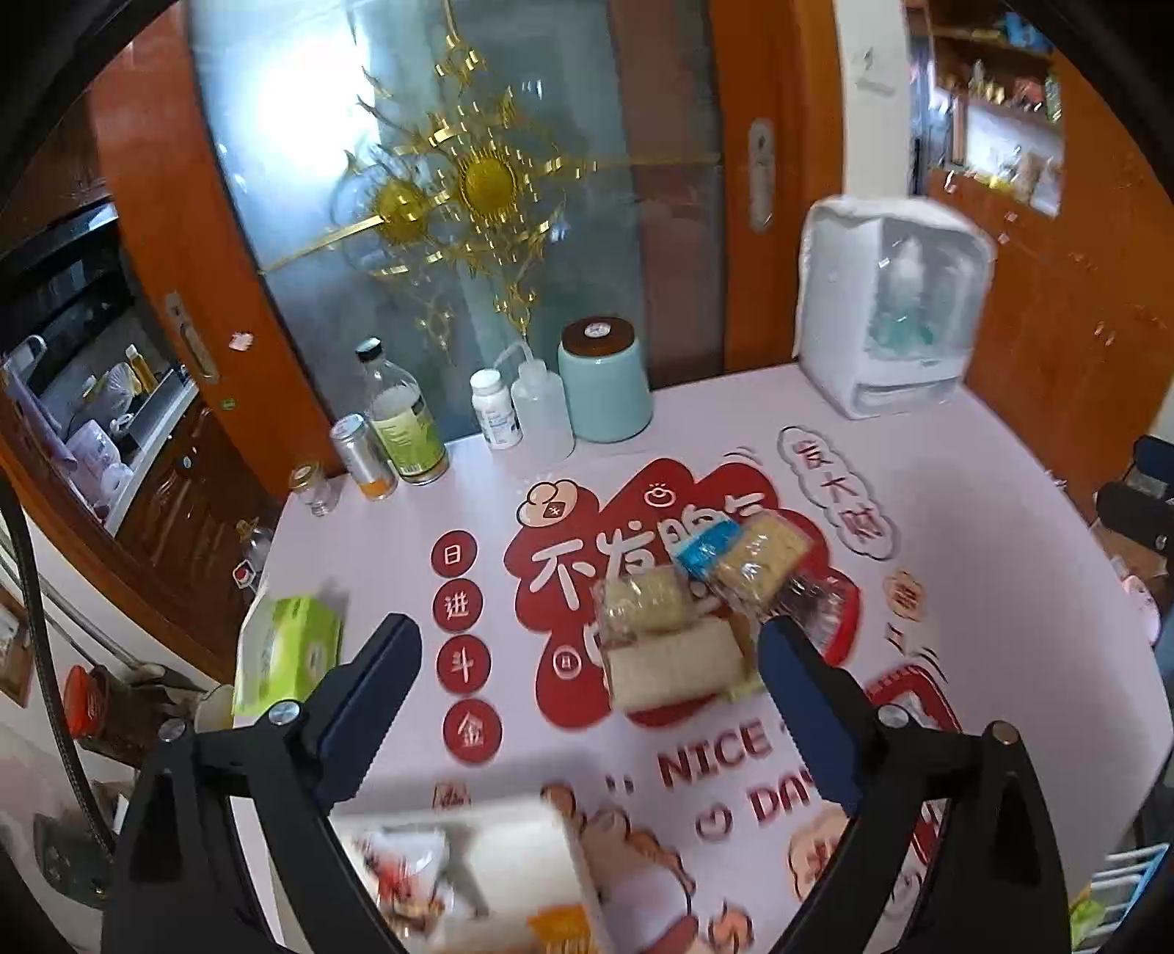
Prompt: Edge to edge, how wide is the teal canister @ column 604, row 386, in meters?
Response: My estimate is 0.096 m.

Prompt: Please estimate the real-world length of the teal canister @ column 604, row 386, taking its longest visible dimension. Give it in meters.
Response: I'd put the teal canister @ column 604, row 386 at 0.157 m.

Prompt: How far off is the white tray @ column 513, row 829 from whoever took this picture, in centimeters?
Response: 28.0 cm, roughly.

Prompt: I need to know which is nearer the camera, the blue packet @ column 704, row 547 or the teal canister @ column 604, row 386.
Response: That's the blue packet.

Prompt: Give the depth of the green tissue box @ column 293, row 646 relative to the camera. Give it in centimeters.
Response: Close to 34.4 cm.

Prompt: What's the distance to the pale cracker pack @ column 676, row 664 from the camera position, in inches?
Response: 13.5 in, roughly.

